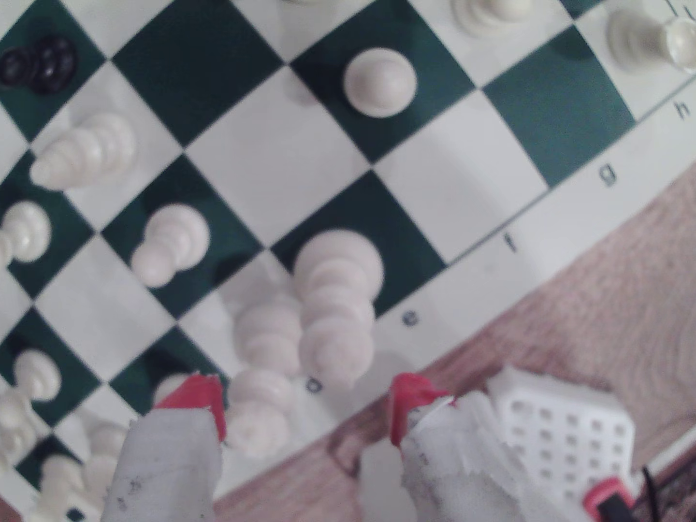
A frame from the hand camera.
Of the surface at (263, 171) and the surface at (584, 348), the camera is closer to the surface at (263, 171).
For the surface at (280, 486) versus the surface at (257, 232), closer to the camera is the surface at (257, 232).
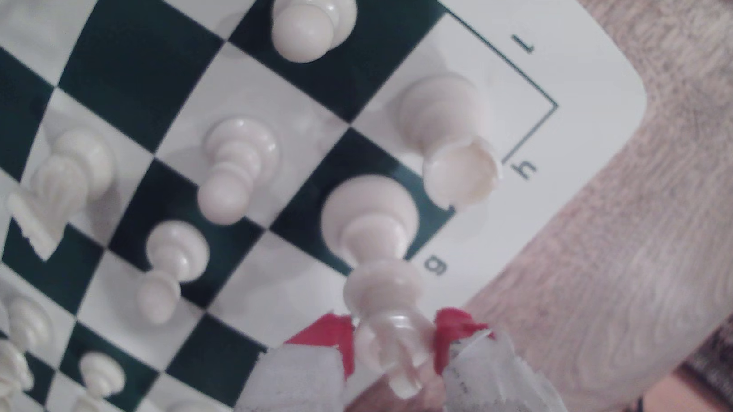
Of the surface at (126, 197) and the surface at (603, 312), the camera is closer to the surface at (126, 197).
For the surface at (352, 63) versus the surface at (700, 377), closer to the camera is the surface at (352, 63).
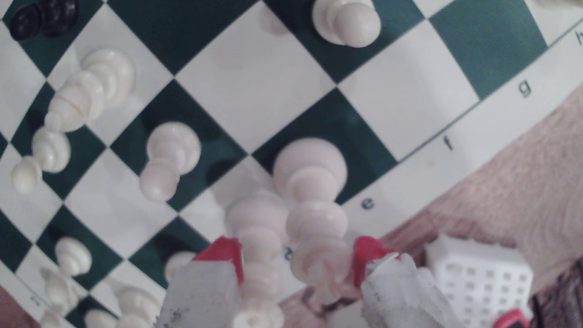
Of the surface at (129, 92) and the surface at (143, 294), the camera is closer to the surface at (129, 92).
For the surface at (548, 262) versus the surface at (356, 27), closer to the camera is the surface at (356, 27).
